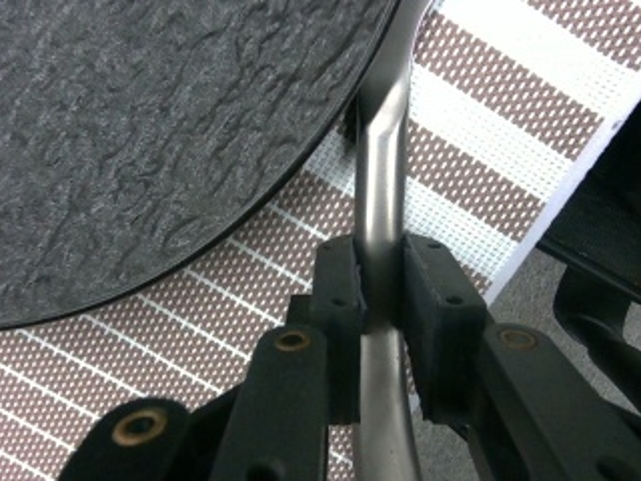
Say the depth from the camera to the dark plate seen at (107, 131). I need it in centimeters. ~9.3 cm
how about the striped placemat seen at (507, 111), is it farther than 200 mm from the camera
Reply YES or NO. NO
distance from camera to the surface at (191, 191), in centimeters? ~8.9 cm
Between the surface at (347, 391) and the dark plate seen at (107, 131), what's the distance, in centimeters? ~7.2 cm
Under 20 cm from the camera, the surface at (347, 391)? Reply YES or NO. YES
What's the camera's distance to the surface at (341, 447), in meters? ~0.102 m
